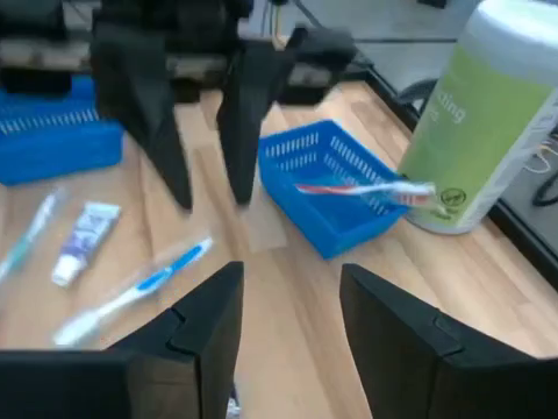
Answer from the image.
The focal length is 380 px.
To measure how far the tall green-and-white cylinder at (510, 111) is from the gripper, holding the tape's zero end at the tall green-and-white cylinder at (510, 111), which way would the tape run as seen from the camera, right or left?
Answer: left
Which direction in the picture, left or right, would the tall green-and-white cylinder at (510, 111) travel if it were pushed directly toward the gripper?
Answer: left
